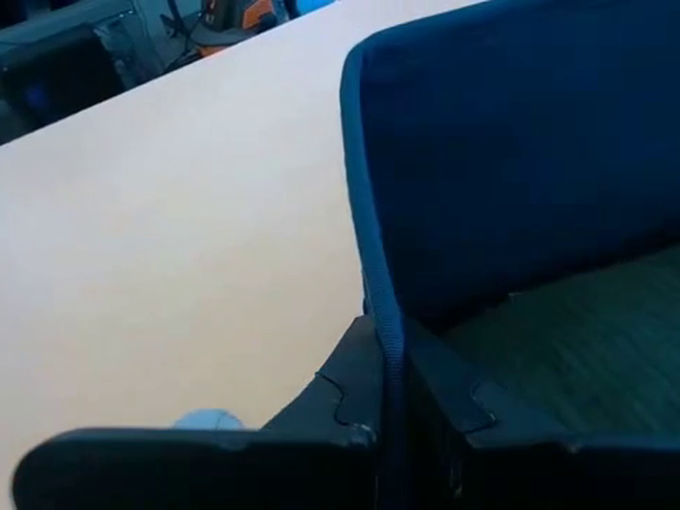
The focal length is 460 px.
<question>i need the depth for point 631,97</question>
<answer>I'd estimate 20.1 cm.</answer>
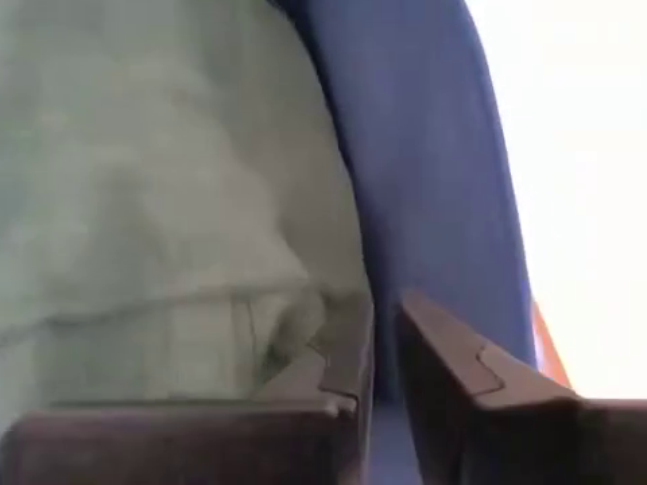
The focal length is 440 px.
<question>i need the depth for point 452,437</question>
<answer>I'd estimate 6.7 cm.</answer>
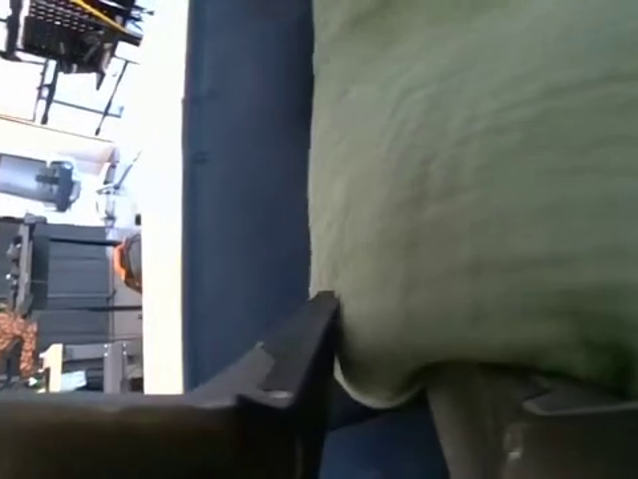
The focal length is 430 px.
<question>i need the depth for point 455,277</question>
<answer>I'd estimate 7.6 cm.</answer>
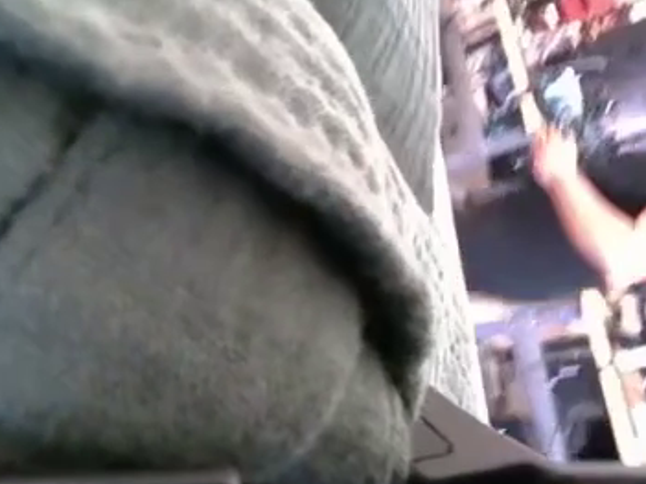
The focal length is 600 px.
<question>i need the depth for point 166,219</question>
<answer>I'd estimate 5.6 cm.</answer>
